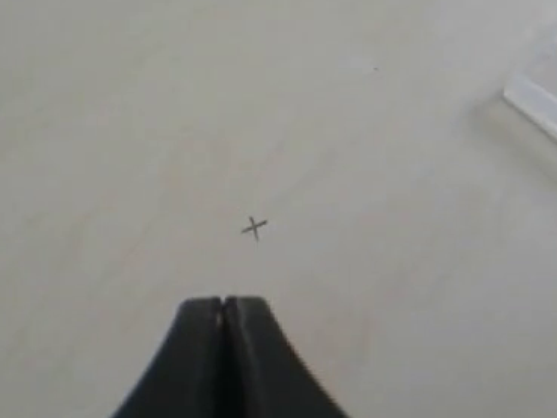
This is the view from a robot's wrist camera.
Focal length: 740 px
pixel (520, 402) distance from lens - 245 mm.
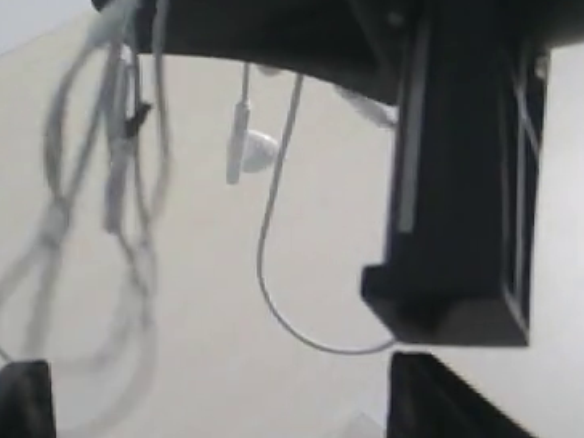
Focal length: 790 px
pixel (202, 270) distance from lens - 485 mm.
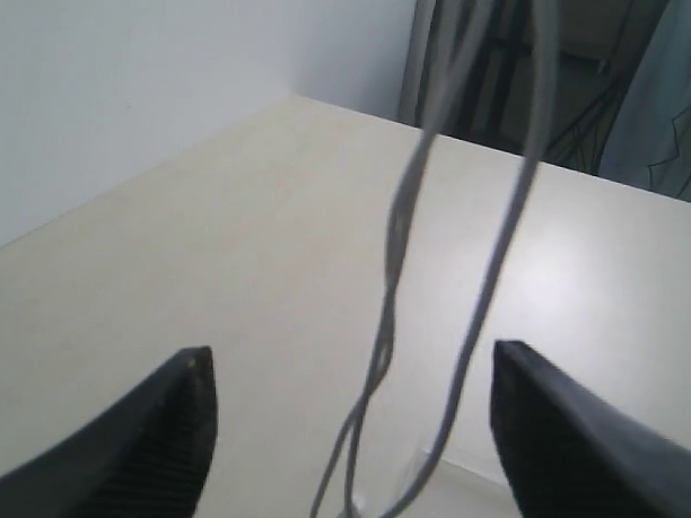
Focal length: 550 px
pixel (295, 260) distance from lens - 513 mm.
